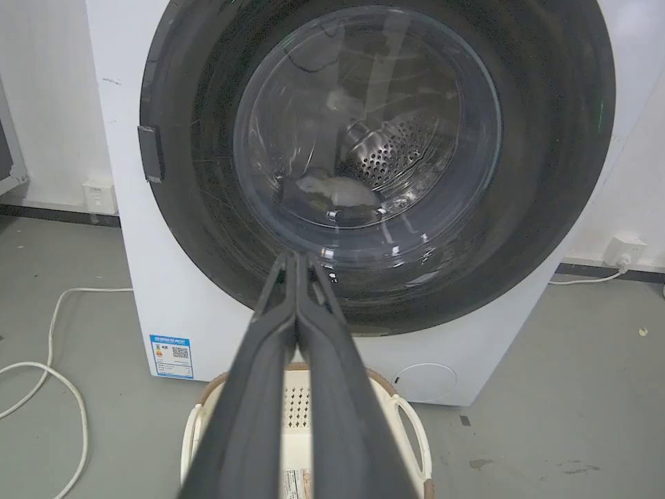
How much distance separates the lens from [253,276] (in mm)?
442

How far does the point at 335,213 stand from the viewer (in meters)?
0.476

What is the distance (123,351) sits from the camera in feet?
2.218

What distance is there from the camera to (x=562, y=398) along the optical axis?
76.3 centimetres

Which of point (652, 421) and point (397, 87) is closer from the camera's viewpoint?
point (397, 87)

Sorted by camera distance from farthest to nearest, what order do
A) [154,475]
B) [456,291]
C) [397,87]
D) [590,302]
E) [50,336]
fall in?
[590,302]
[50,336]
[154,475]
[456,291]
[397,87]

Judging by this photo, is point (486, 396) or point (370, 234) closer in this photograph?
point (370, 234)

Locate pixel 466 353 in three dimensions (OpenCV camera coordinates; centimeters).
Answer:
(22.2, 17.5, 58.8)

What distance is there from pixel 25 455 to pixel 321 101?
2.313 ft

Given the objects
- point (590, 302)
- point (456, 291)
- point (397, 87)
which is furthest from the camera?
point (590, 302)

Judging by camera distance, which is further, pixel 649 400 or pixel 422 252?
pixel 649 400

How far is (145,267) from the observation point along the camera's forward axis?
473 mm

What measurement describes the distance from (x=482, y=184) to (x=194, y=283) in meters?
0.414

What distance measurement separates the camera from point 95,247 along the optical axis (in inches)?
37.74

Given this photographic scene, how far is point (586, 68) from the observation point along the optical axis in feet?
1.029

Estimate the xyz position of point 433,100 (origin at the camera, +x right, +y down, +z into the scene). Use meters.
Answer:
(0.116, -0.173, 0.398)

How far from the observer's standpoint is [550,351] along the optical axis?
2.889 feet

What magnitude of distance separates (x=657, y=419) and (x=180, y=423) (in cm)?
97.9

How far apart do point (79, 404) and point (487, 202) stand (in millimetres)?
741

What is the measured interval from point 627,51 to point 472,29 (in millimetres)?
176

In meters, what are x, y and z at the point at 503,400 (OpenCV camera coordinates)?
(0.356, 0.317, 0.737)

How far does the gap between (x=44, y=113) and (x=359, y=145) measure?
977mm

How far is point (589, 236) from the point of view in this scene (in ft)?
3.659
